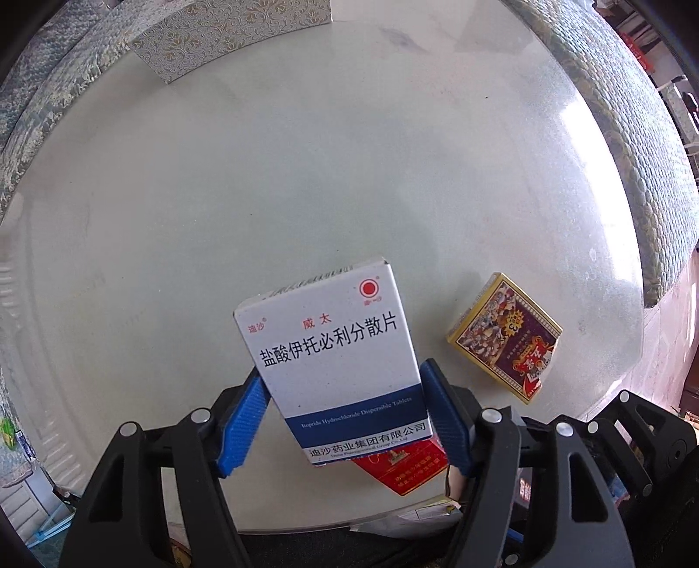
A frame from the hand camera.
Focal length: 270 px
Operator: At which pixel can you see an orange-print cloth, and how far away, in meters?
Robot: orange-print cloth not found
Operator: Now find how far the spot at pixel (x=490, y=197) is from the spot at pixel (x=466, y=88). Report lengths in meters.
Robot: 0.111
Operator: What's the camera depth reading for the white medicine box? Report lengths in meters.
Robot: 0.097
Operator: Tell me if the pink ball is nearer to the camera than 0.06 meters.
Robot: not in this picture
